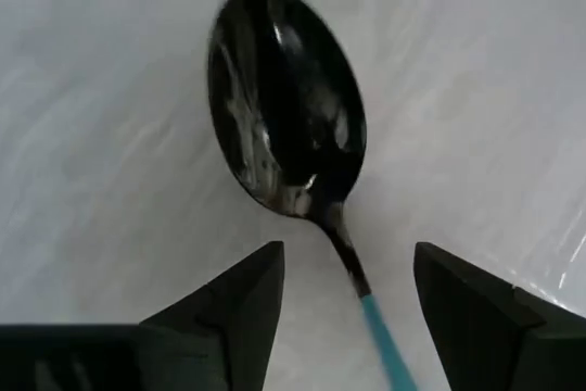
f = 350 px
Which way the black-bowled spoon at x=285, y=114 moves to reach the teal handle at x=383, y=337, left or right in the image: right.
Looking at the image, the black-bowled spoon at x=285, y=114 is positioned relative to the teal handle at x=383, y=337 in this vertical direction: up.
